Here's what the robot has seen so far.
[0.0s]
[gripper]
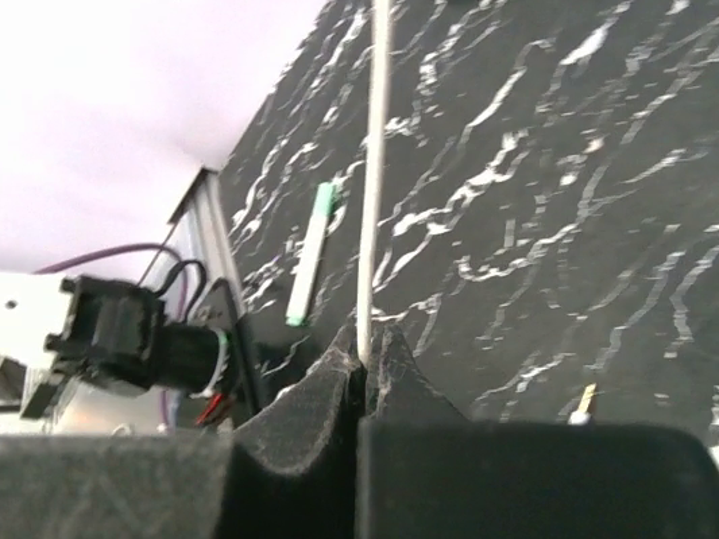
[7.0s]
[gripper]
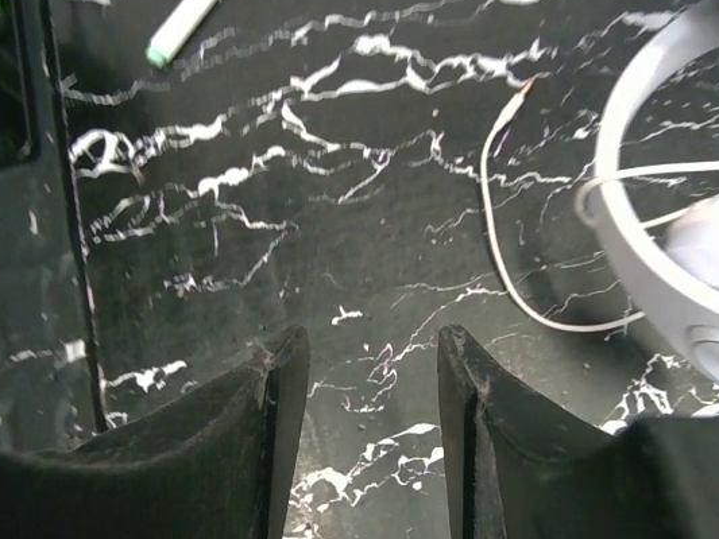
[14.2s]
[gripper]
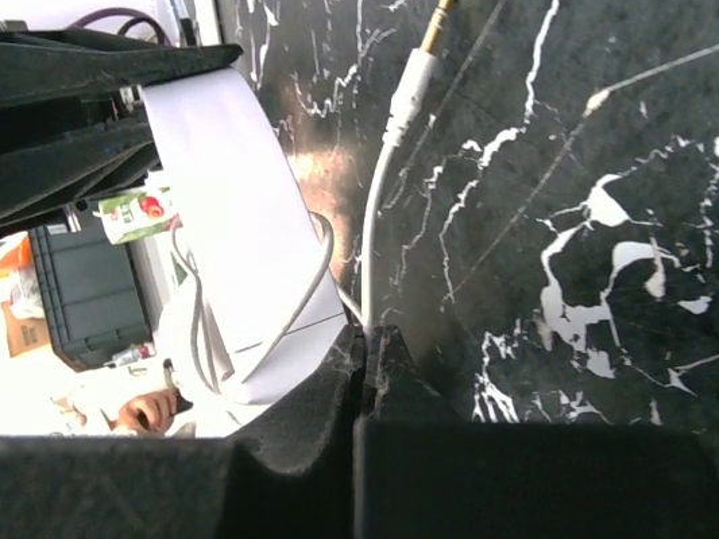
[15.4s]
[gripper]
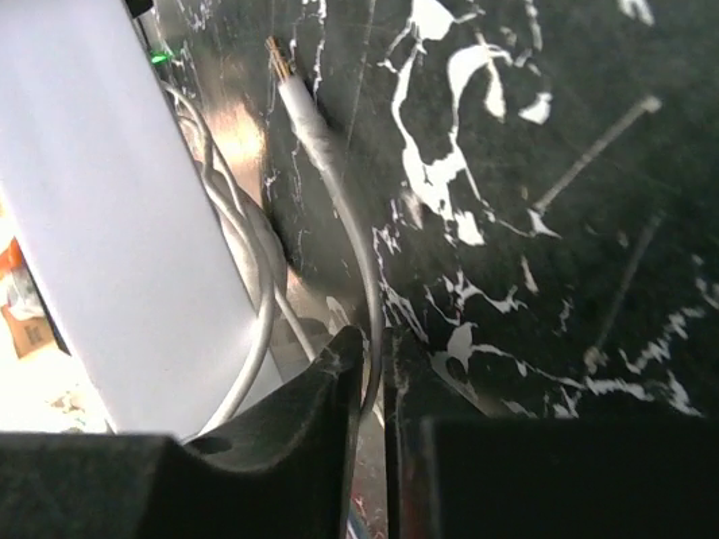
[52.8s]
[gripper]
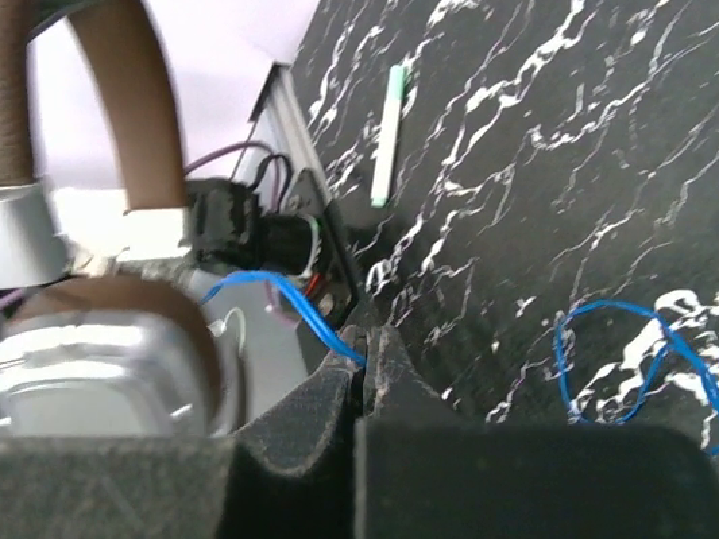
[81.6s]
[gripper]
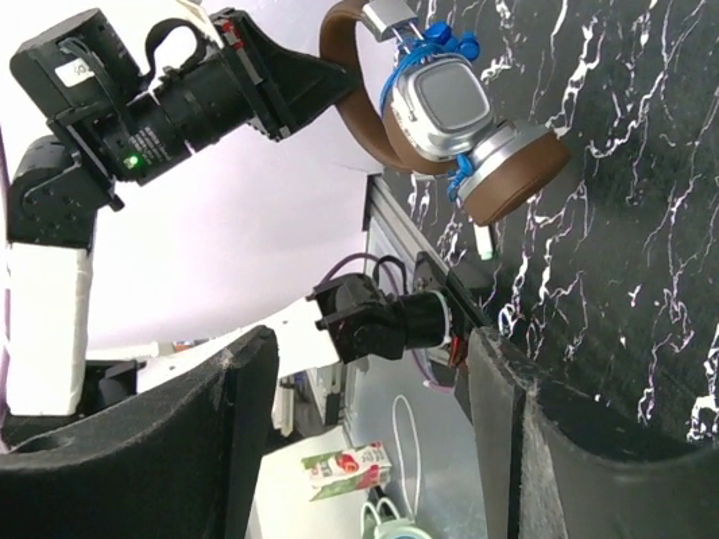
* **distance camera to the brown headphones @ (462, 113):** 37.8 centimetres
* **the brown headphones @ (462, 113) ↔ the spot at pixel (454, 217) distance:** 26.3 centimetres
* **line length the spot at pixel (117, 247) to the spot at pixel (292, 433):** 93.4 centimetres
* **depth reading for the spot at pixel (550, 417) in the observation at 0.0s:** 27.6 centimetres
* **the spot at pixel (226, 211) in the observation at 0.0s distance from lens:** 67.5 centimetres
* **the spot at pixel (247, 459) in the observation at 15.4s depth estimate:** 6.8 centimetres
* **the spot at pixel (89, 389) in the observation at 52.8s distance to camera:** 19.4 centimetres
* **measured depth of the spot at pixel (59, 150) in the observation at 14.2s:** 18.5 centimetres
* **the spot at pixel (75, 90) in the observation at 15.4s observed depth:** 9.9 centimetres
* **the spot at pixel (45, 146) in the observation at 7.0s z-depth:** 35.1 centimetres
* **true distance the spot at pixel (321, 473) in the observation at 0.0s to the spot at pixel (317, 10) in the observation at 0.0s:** 69.8 centimetres
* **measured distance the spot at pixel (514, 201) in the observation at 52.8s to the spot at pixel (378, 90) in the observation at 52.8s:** 22.8 centimetres
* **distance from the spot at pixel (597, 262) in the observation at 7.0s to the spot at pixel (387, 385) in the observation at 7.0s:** 12.7 centimetres
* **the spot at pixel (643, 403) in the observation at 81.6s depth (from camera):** 37.7 centimetres
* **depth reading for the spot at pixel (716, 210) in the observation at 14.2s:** 8.5 centimetres
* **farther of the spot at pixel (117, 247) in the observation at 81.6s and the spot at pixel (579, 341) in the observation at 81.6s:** The spot at pixel (117, 247) in the observation at 81.6s
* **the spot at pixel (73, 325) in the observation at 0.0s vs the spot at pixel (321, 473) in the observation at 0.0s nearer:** The spot at pixel (321, 473) in the observation at 0.0s
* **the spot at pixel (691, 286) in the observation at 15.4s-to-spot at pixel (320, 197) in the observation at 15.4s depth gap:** 11.1 centimetres
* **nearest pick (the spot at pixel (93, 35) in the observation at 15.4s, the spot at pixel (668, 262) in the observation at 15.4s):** The spot at pixel (668, 262) in the observation at 15.4s
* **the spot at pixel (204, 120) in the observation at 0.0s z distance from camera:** 72.2 centimetres
